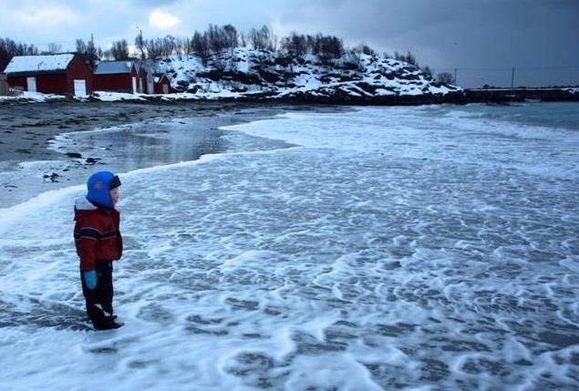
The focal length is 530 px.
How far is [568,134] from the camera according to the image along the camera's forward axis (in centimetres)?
2675

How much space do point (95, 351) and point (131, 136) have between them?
19751mm

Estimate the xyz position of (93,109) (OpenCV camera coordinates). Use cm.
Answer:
(-1454, -636, 3900)

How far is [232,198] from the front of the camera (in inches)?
406

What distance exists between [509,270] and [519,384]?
8.97 ft

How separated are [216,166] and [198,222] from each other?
20.1 ft

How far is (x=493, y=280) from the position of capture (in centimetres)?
599

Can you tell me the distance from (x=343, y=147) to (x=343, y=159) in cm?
360

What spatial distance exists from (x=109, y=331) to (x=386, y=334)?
7.86ft

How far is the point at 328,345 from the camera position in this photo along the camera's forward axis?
4375 millimetres

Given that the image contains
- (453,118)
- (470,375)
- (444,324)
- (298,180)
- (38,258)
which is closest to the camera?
(470,375)

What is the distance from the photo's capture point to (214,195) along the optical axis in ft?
34.5

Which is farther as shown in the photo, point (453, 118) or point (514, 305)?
point (453, 118)

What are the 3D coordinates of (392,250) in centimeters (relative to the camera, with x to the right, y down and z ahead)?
(139, 74, 711)

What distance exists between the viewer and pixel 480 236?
7805 millimetres

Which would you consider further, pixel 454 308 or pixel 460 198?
pixel 460 198

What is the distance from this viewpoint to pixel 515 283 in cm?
589

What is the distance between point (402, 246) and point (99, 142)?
51.0 feet

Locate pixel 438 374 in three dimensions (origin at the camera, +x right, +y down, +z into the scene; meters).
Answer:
(1.11, 1.34, 3.93)

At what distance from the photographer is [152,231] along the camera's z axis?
7.83 metres

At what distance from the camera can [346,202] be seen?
10.0 metres

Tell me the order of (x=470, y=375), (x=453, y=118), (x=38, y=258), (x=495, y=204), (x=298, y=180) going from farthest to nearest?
(x=453, y=118), (x=298, y=180), (x=495, y=204), (x=38, y=258), (x=470, y=375)
